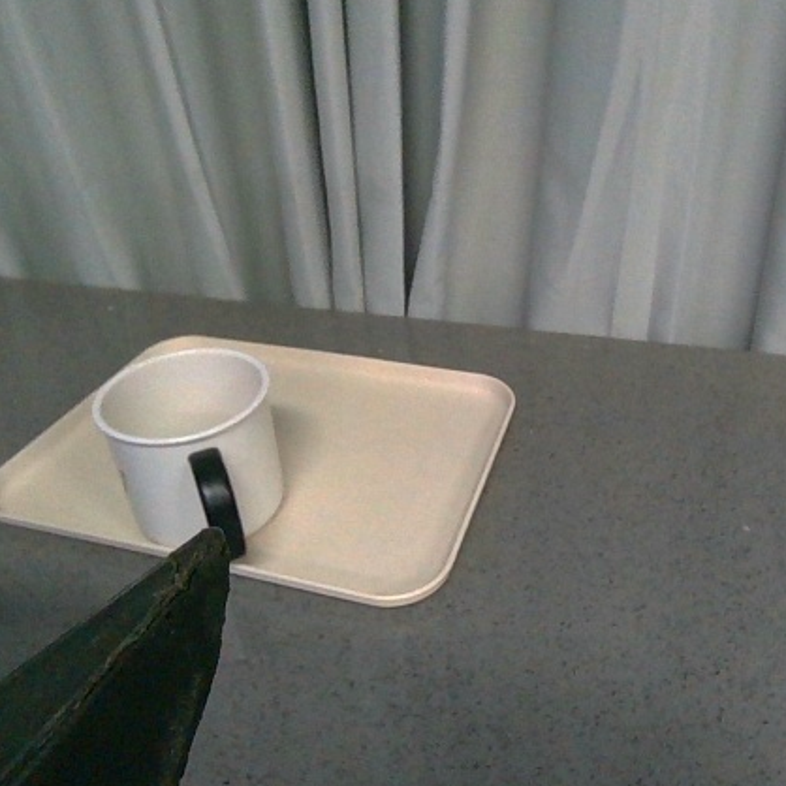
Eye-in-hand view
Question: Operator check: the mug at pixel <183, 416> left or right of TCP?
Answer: Left, judging by the image.

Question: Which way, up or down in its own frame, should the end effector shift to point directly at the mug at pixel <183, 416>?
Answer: Go down.

